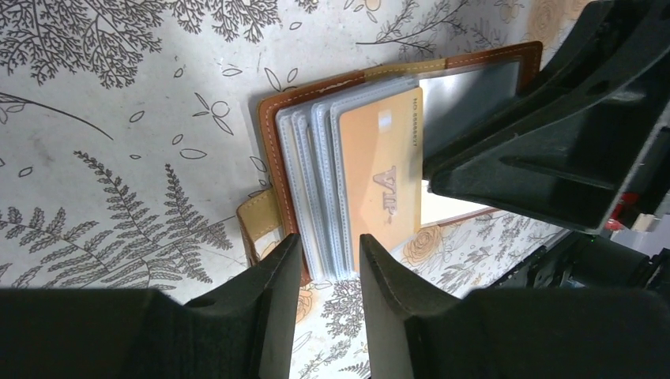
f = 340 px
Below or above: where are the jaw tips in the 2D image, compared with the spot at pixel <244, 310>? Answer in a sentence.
The jaw tips appear above the spot at pixel <244, 310> in the 2D image.
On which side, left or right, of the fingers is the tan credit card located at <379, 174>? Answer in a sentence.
Pretty sure it's right.
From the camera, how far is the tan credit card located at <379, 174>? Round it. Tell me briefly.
6 in, roughly.
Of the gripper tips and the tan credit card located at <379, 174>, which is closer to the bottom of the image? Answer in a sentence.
The gripper tips are closer to the bottom edge than the tan credit card located at <379, 174>.
